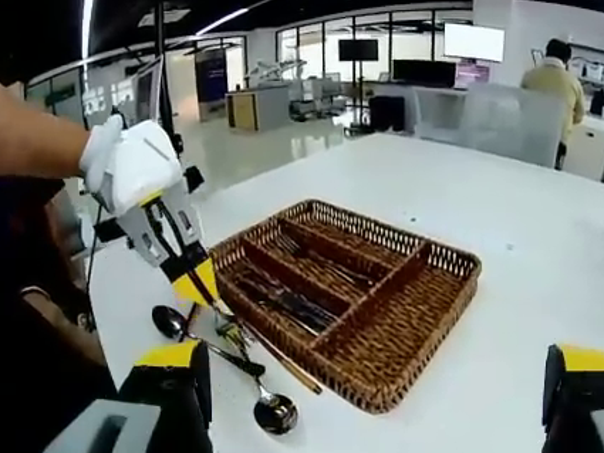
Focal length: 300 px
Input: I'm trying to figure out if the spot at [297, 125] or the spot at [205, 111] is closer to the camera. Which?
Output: spot at [297, 125]
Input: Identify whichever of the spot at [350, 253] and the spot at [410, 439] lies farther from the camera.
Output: spot at [350, 253]
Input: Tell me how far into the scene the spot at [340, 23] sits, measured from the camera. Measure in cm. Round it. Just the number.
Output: 527
